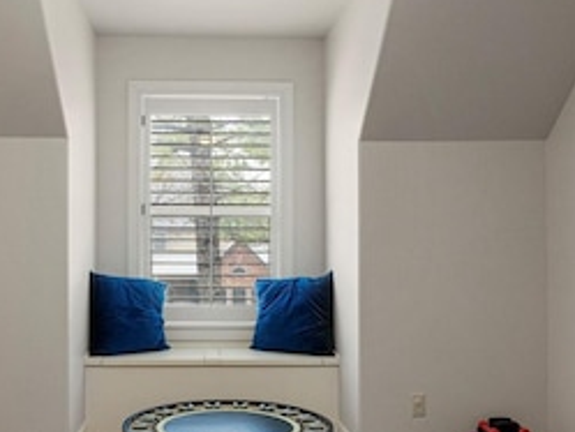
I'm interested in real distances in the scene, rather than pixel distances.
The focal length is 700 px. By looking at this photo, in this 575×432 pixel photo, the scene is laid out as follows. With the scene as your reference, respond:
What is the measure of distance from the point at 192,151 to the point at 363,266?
1579 mm

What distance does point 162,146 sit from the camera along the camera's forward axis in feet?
15.1

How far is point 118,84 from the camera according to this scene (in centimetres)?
453

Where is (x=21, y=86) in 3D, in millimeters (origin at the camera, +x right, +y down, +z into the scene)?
(-1270, -614, 3278)

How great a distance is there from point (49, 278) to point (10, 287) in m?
0.20

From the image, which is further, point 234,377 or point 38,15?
point 234,377

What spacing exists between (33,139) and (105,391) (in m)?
1.48

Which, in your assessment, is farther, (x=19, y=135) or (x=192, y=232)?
(x=192, y=232)

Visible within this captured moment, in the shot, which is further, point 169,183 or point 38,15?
point 169,183

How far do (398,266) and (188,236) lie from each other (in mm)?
1555

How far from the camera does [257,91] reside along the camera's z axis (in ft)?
15.2

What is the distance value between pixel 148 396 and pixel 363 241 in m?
1.52

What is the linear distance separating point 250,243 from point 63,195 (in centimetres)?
149

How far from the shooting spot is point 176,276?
15.2 ft

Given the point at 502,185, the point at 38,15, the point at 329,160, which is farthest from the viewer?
the point at 329,160

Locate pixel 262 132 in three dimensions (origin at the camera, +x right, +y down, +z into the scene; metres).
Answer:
(-0.18, -0.55, 4.70)

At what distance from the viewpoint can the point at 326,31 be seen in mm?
4512

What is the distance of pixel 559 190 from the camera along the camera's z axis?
3.65 meters

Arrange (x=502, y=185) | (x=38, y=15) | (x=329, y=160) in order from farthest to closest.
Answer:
(x=329, y=160), (x=502, y=185), (x=38, y=15)

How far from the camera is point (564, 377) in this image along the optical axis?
3.60 m

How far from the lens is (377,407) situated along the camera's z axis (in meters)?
3.63

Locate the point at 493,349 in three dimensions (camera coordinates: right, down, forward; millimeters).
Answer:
(1050, 697, 3732)

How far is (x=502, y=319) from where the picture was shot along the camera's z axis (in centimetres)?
375
